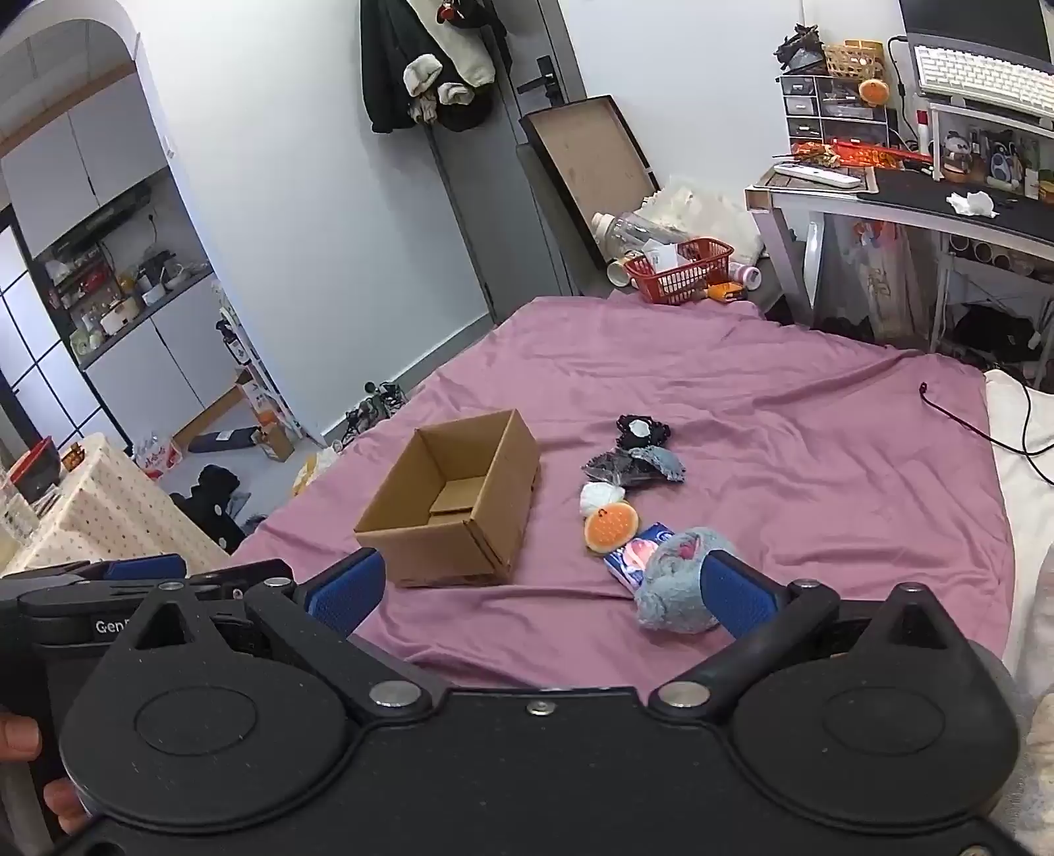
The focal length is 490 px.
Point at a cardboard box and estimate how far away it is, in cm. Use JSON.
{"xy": [452, 465], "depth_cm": 65.5}
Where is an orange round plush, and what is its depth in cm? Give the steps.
Pixel: (612, 524)
Endpoints: (585, 540), (636, 513)
Apparent span = sqrt((636 - 585)^2 + (540 - 513)^2) = 58 px
Actual span: about 5.8 cm
Distance from the camera = focal length * actual span / apparent span = 490 * 5.8 / 58 = 49.0 cm
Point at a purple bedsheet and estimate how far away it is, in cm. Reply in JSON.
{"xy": [810, 447], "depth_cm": 50.4}
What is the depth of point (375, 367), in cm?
178.1
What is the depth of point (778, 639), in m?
0.068
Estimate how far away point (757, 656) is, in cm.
6.4
